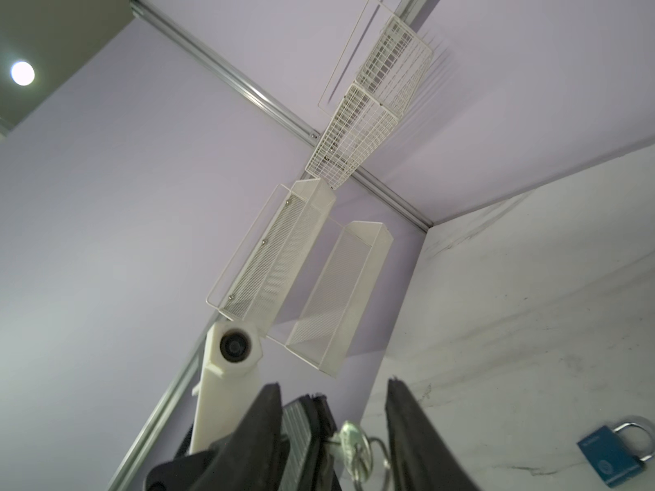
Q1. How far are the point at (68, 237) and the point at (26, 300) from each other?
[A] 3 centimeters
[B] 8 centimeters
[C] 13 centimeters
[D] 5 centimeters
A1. [C]

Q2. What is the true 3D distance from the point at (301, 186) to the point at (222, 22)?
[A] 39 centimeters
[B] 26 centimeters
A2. [A]

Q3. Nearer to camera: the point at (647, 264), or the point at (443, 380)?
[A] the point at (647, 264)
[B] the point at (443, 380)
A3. [A]

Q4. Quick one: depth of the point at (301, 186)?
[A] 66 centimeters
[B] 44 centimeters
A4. [A]

